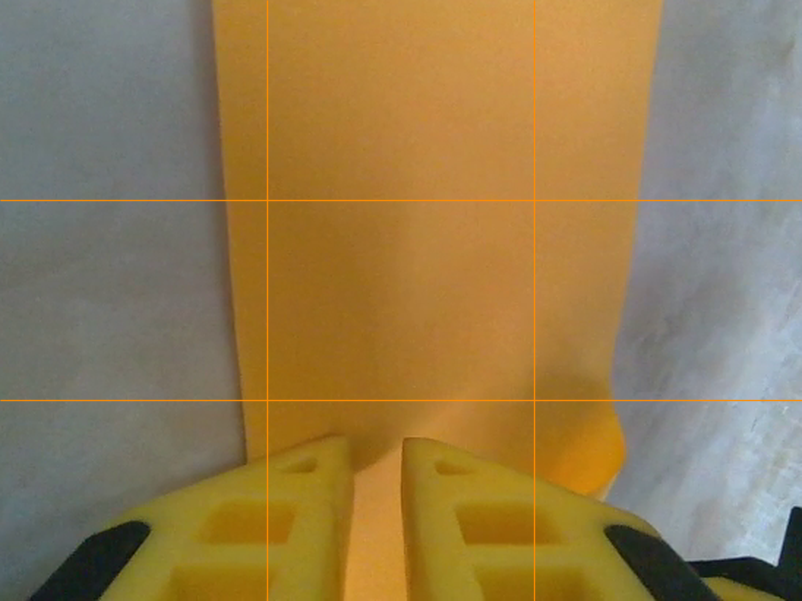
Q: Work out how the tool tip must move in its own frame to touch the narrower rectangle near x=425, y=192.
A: Right 0.7 centimeters, up 4.2 centimeters and forward 1.5 centimeters.
